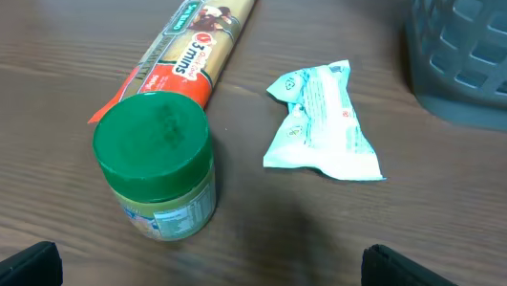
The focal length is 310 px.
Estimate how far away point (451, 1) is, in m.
0.22
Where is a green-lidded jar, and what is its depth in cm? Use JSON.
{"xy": [152, 136], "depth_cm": 17.0}
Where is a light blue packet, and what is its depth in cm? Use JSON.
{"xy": [319, 142], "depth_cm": 22.2}
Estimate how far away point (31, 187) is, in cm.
25.3
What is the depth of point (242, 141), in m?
0.27
